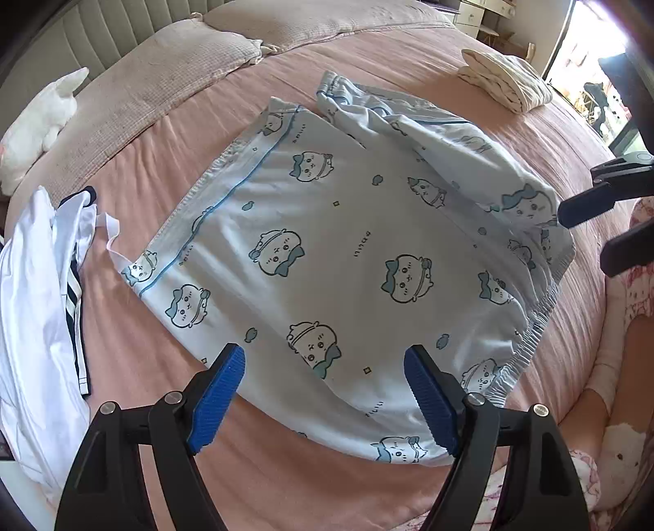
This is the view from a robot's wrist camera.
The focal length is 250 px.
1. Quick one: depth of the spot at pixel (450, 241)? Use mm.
192 mm
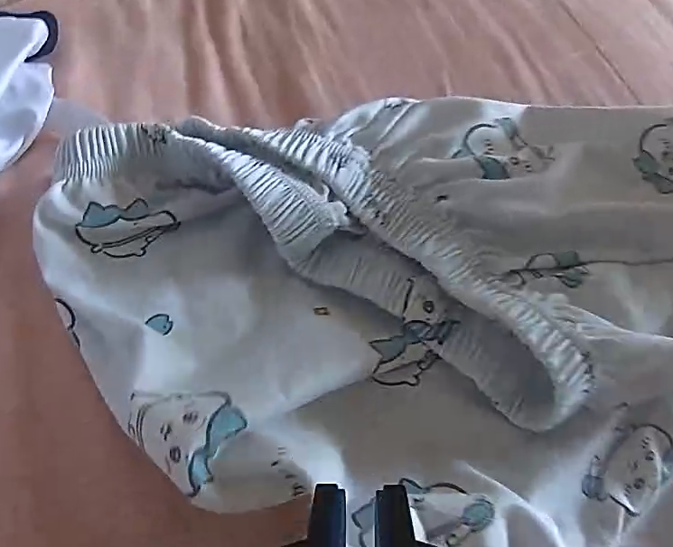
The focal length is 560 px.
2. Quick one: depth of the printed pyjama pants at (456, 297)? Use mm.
171 mm
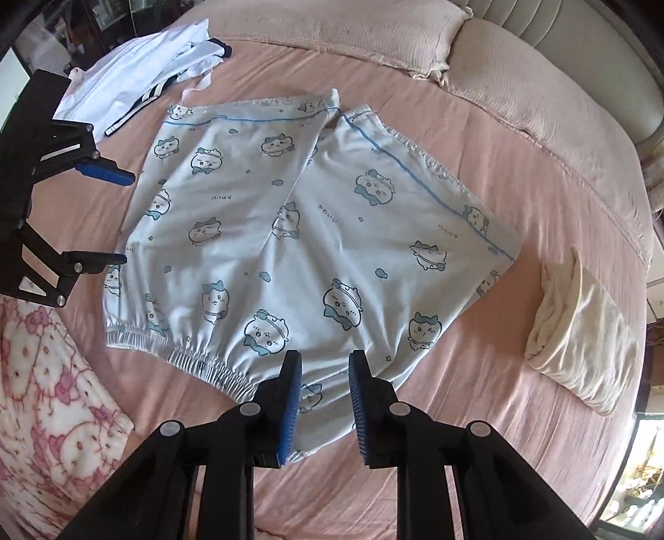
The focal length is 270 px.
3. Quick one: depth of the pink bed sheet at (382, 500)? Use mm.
179 mm
